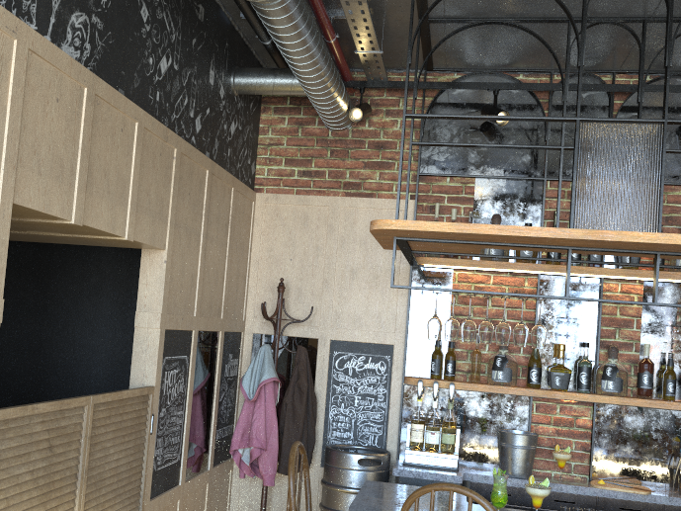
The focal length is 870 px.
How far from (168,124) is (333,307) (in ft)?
6.26

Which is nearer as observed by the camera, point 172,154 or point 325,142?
point 172,154

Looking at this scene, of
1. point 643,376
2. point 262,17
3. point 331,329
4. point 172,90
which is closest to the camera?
point 262,17

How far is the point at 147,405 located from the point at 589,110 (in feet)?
10.2

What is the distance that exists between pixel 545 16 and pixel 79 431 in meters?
2.98

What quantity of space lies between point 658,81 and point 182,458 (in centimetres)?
341

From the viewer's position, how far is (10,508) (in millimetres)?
2574

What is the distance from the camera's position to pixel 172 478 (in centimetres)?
414

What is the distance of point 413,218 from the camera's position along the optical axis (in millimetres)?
5310

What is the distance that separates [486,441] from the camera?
5141mm

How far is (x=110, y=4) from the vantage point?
122 inches

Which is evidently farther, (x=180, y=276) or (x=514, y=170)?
(x=514, y=170)

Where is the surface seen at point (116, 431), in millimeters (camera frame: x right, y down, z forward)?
(-891, 702, 3393)

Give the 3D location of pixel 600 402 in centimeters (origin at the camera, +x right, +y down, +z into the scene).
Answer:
(141, 81, 492)

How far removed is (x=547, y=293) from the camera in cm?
518

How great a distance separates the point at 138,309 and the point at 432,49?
1.98 m

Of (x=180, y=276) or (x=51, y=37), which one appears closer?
(x=51, y=37)

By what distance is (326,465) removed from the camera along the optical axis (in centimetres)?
495

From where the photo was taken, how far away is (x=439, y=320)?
382 cm

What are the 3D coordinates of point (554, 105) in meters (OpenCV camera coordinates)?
(1.24, -0.88, 5.28)

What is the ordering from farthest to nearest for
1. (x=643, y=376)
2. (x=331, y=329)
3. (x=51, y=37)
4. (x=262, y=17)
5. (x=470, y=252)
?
(x=331, y=329), (x=643, y=376), (x=470, y=252), (x=262, y=17), (x=51, y=37)

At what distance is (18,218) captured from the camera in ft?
9.51

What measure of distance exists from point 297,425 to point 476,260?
1.40 meters
